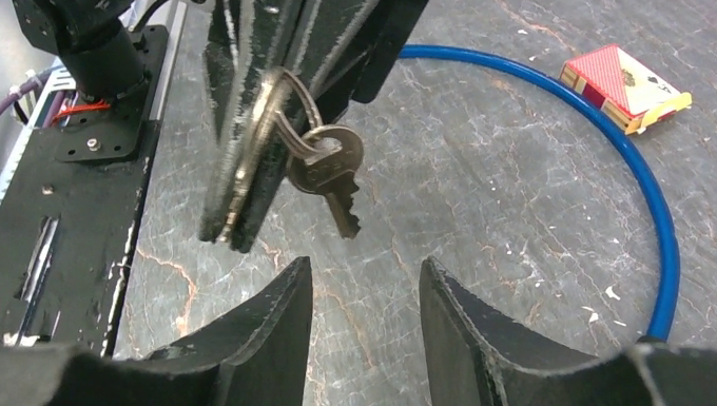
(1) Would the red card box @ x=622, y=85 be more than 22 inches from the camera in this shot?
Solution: No.
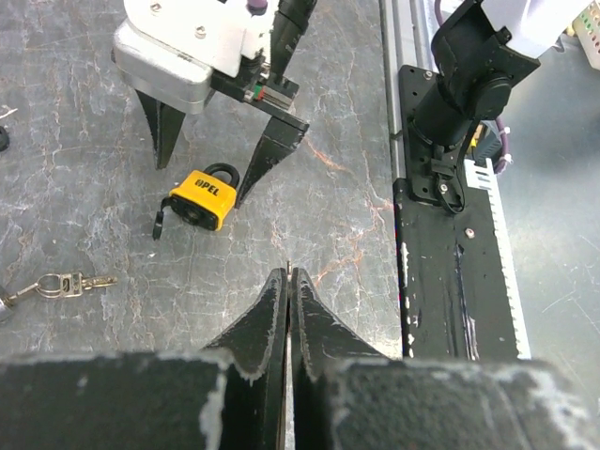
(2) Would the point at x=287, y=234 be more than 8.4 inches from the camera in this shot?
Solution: Yes.
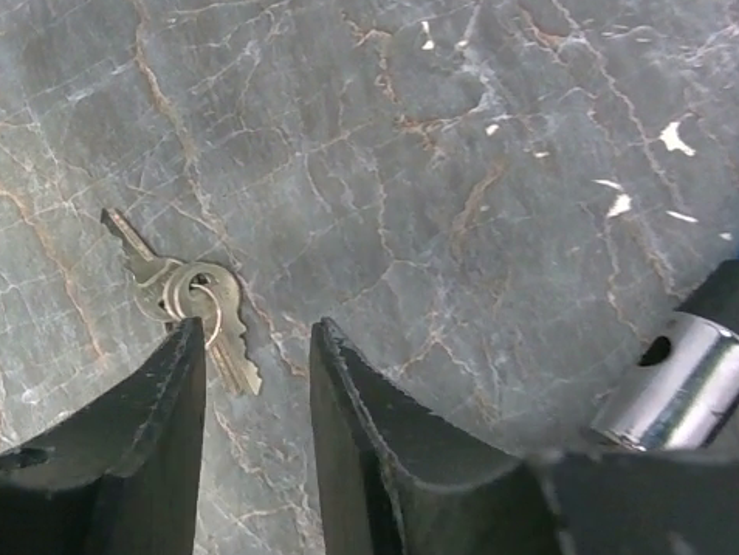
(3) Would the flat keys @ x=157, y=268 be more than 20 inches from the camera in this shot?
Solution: No.
